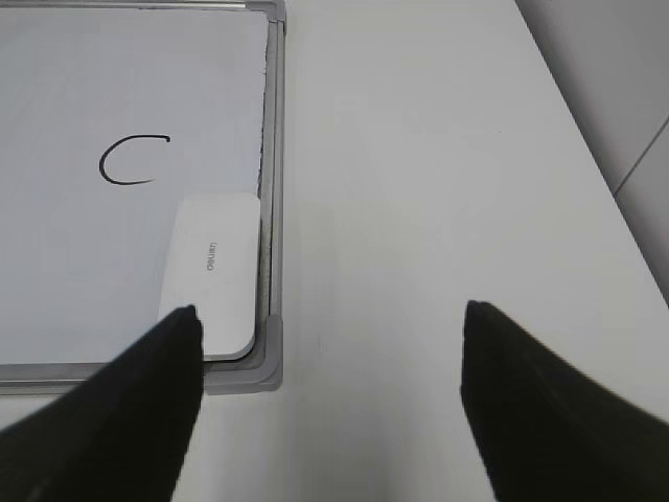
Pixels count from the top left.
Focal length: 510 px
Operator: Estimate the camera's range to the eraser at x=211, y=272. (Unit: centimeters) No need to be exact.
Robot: 36 cm.
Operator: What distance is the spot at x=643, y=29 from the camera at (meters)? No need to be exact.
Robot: 0.44 m.
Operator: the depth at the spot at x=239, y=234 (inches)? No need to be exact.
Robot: 15 in.
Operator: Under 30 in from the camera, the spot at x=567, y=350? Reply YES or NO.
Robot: YES.
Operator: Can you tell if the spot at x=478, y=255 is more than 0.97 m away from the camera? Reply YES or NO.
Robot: NO.
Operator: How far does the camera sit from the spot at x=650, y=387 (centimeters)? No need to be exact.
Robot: 35 cm.
